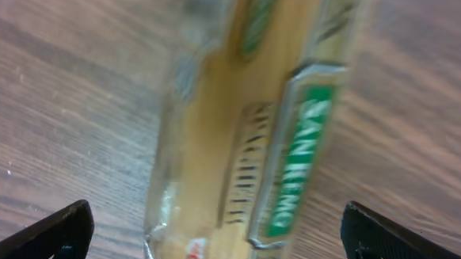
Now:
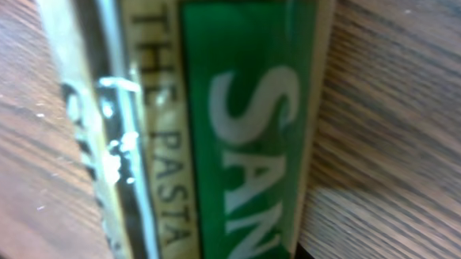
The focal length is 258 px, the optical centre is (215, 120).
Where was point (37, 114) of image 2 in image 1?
[5, 172]
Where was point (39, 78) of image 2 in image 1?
[10, 141]
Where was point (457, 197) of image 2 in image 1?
[316, 188]
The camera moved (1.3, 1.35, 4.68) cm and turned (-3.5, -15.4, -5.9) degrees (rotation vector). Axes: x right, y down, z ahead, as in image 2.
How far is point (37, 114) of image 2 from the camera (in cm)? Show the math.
Same point in image 1: (5, 172)
Lens distortion: small
Corrected for the turn = (5, 172) rotated by (3.5, 15.4, 5.9) degrees = (100, 134)
Shift in x = 100 − 37 = 63 px
Pixels from centre = 100 − 215 = -115 px
Depth = (focal length × move right − pixels from centre × move ahead) / shift = (258 × 1.3 − (-115) × 4.68) / 63 = (335.4 − (-538.2)) / 63 = 873.6 / 63 = 13.9 cm
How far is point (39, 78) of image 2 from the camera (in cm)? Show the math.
Same point in image 1: (10, 141)
Lens distortion: small
Corrected for the turn = (10, 141) rotated by (3.5, 15.4, 5.9) degrees = (105, 108)
Shift in x = 105 − 39 = 66 px
Pixels from centre = 105 − 215 = -110 px
Depth = (focal length × move right − pixels from centre × move ahead) / shift = (258 × 1.3 − (-110) × 4.68) / 66 = (335.4 − (-514.8)) / 66 = 850.2 / 66 = 12.9 cm
